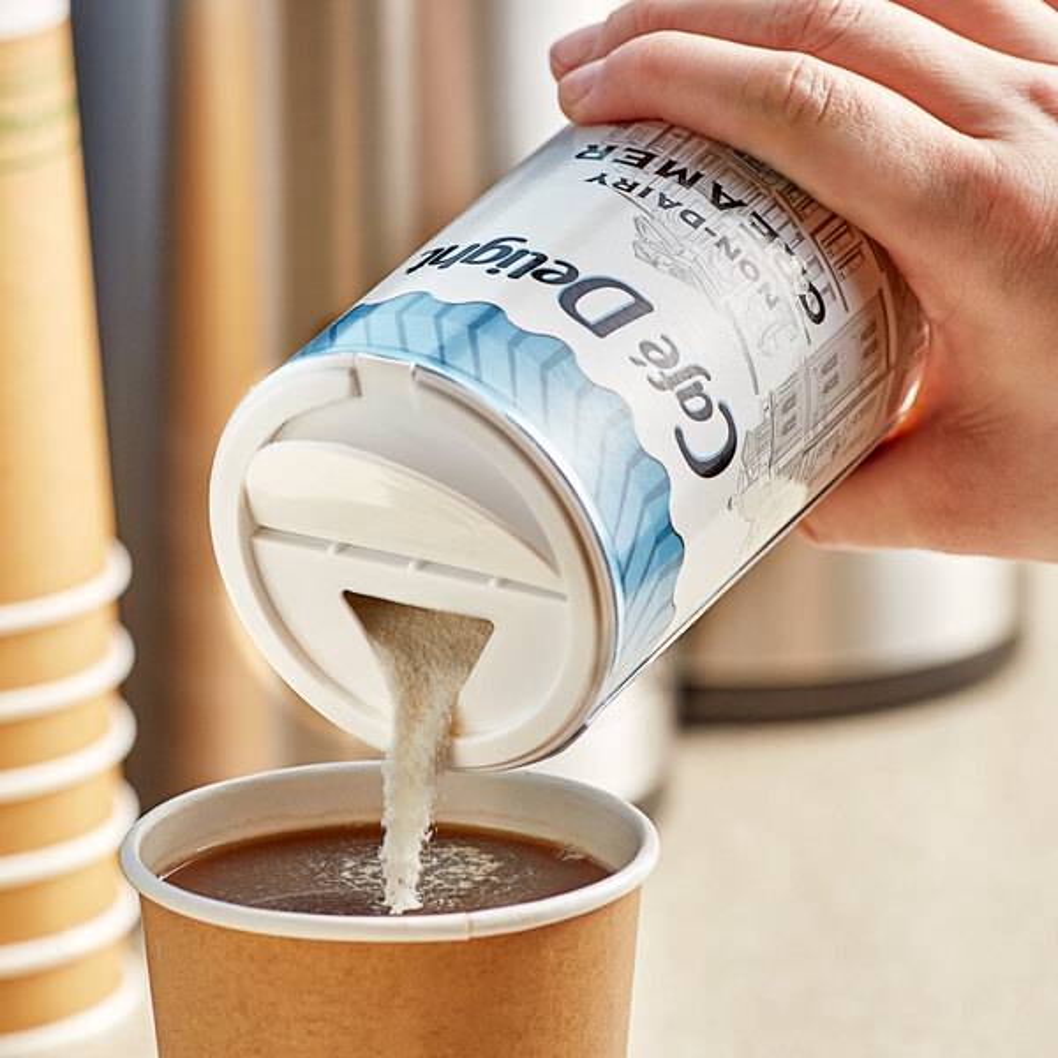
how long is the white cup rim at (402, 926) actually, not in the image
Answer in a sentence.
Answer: Based on the photo, the length of the white cup rim at (402, 926) is estimated at 84 millimeters.
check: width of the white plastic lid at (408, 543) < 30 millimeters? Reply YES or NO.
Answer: NO.
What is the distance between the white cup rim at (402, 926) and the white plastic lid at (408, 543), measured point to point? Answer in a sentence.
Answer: Between the white cup rim at (402, 926) and the white plastic lid at (408, 543), the distance is 63 millimeters.
